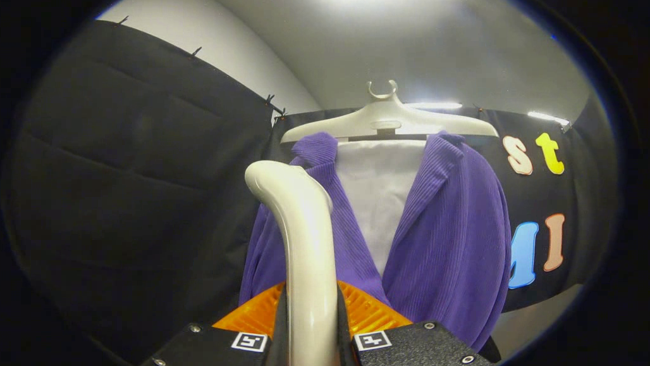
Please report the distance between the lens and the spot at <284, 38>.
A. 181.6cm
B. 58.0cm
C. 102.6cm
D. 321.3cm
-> A
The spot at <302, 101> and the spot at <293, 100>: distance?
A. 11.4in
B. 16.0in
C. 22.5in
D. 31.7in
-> A
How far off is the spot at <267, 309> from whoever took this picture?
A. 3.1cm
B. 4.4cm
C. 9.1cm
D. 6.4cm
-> C
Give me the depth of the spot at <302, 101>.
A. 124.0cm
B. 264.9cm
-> B
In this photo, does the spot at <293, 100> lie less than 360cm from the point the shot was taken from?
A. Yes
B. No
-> A
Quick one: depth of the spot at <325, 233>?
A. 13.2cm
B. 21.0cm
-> A
